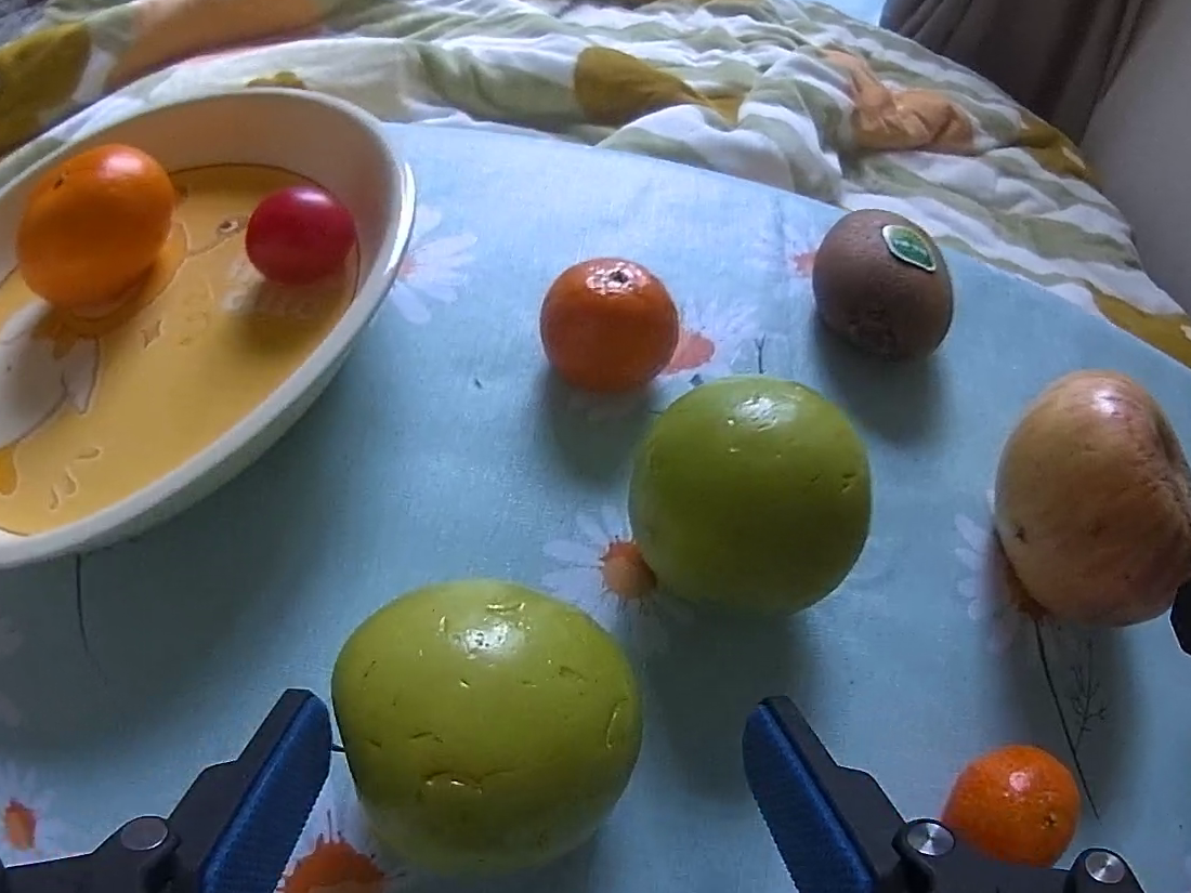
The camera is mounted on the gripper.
Answer true or false: the kiwi is to the right of the red cherry tomato @ x=301, y=234.

True

If the gripper were directly over the red cherry tomato @ x=301, y=234 but should be over the kiwi, which way should it shift to correct the error, right or left?

Right

